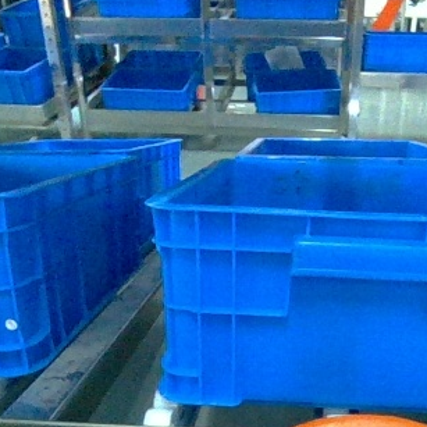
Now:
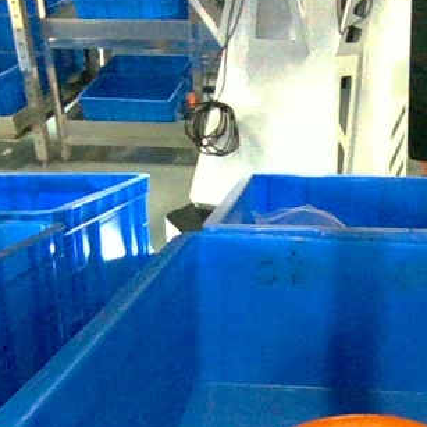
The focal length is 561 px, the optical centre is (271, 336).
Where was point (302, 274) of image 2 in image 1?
[303, 186]
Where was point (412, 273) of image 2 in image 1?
[378, 185]
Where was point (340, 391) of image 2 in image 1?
hidden
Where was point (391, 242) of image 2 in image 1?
[363, 163]
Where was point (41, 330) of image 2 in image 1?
[126, 225]
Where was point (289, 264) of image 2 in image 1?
[295, 180]
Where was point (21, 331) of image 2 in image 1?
[117, 220]
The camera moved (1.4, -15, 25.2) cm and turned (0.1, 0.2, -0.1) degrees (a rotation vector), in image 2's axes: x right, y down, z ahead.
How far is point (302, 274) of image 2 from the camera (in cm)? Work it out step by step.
Match in image 1: (303, 186)
Lens distortion: small
With the camera's turn undone = (303, 186) rotated by (-0.1, -0.2, 0.1) degrees = (301, 187)
Shift in y = 187 - 274 = -87 px
Pixels from centre = 187 - 336 = -149 px
Depth = (focal length * move down - pixels from centre * move ahead) / shift = (561 * (-15) - (-149) * 25.2) / (-87) = (-8415 - (-3754.8)) / (-87) = -4660.2 / (-87) = 53.6 cm
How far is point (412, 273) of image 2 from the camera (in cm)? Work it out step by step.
Match in image 1: (378, 185)
Lens distortion: small
With the camera's turn undone = (378, 185) rotated by (-0.1, -0.2, 0.1) degrees = (376, 186)
Shift in y = 186 - 273 = -87 px
Pixels from centre = 186 - 336 = -150 px
Depth = (focal length * move down - pixels from centre * move ahead) / shift = (561 * (-15) - (-150) * 25.2) / (-87) = (-8415 - (-3780)) / (-87) = -4635 / (-87) = 53.3 cm
